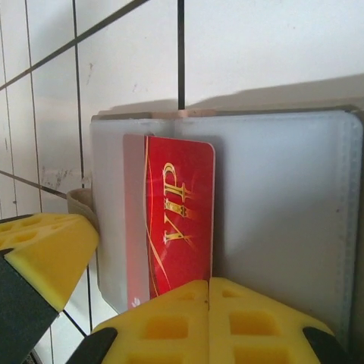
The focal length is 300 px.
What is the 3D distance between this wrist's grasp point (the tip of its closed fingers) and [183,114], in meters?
0.06

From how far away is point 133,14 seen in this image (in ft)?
0.44

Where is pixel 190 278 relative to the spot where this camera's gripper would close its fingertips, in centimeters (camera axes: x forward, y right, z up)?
(0.4, -0.6, 0.4)

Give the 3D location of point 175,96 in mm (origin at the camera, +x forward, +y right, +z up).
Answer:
(117, -3, 33)

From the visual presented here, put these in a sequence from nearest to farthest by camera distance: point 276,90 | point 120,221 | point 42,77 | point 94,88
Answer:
1. point 276,90
2. point 120,221
3. point 94,88
4. point 42,77

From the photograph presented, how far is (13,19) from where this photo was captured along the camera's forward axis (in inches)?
11.42

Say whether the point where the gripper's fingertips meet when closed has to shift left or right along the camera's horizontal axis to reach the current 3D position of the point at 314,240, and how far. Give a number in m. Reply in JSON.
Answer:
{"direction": "right", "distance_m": 0.022}

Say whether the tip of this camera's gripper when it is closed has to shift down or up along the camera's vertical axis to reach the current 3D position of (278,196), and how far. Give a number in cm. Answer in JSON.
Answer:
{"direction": "up", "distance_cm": 3.2}

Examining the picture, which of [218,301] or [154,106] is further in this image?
[154,106]

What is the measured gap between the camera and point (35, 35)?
24.3 cm

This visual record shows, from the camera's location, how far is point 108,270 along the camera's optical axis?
0.505 ft

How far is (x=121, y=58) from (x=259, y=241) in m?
0.11

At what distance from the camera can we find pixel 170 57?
117 mm

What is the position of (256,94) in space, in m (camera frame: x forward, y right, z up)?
(0.088, 0.022, 0.026)

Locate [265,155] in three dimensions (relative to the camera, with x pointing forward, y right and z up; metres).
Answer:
(0.074, 0.021, 0.007)

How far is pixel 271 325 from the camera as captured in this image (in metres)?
0.07

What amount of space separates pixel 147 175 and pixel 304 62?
0.06m

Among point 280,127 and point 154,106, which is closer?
point 280,127

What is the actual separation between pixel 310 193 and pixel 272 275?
24 millimetres

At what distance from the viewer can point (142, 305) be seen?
0.07 meters

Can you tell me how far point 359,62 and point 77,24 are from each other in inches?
6.58

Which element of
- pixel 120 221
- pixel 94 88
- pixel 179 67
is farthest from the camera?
pixel 94 88

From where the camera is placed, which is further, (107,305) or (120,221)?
(107,305)

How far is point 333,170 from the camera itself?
0.06m

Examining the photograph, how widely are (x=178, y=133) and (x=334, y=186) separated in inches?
2.05

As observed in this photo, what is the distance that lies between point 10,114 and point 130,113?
0.25 m

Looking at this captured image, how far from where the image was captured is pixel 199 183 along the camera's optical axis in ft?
0.29
